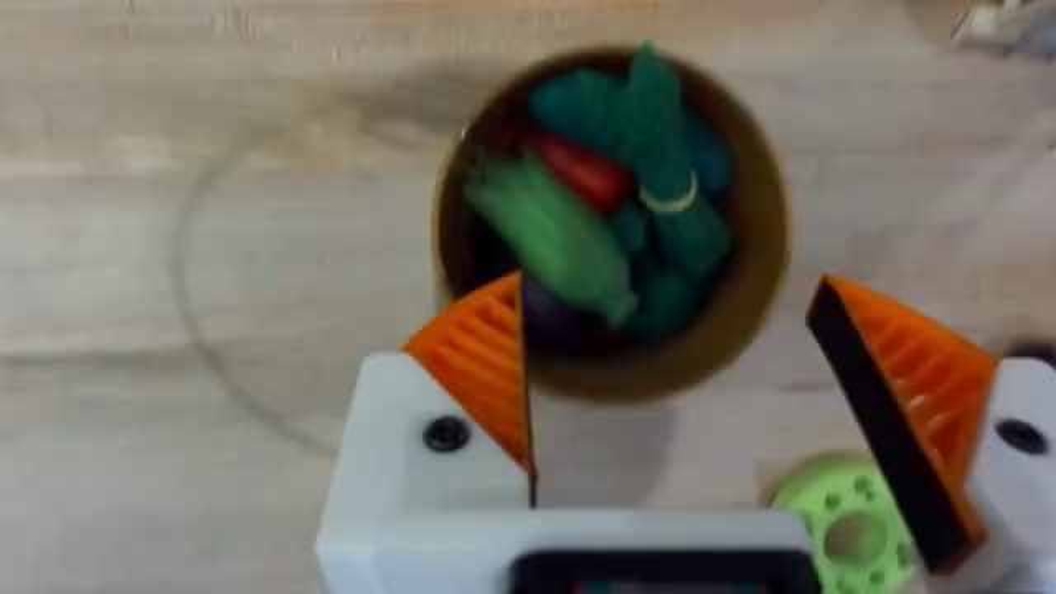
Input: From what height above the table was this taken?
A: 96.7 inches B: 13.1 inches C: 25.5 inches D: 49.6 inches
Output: B: 13.1 inches
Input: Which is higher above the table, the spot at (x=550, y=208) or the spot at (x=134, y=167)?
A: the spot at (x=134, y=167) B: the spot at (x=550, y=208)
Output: B: the spot at (x=550, y=208)
